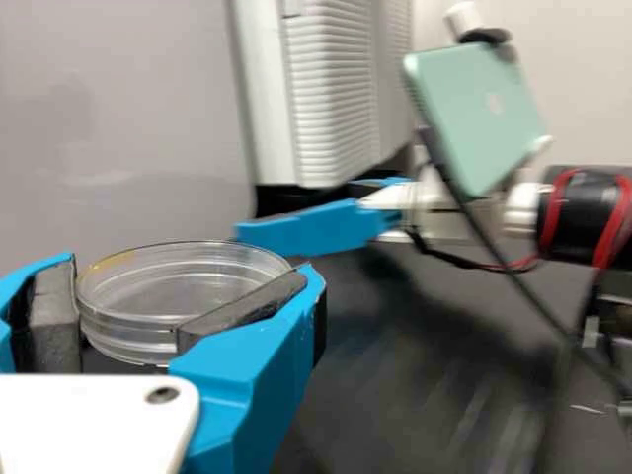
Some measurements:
Input: Along the viewing direction, how far away is the spot at pixel (x=331, y=405)? Use a full sentence.
Output: In this image, the depth of the spot at pixel (x=331, y=405) is roughly 247 mm.
Input: Along the viewing direction, how far away is the spot at pixel (x=350, y=346)? Use a full sentence.
Output: In this image, the depth of the spot at pixel (x=350, y=346) is roughly 294 mm.
Input: Along the viewing direction, how far away is the spot at pixel (x=144, y=33)? Use a full sentence.
Output: In this image, the depth of the spot at pixel (x=144, y=33) is roughly 364 mm.
Input: Along the viewing direction, how far away is the spot at pixel (x=361, y=451)? Use a full sentence.
Output: In this image, the depth of the spot at pixel (x=361, y=451) is roughly 218 mm.
Input: Along the viewing direction, how far away is the spot at pixel (x=331, y=67)? Use a full sentence.
Output: In this image, the depth of the spot at pixel (x=331, y=67) is roughly 479 mm.
Input: Along the viewing direction, how far away is the spot at pixel (x=375, y=368)? Use a full sentence.
Output: In this image, the depth of the spot at pixel (x=375, y=368) is roughly 274 mm.
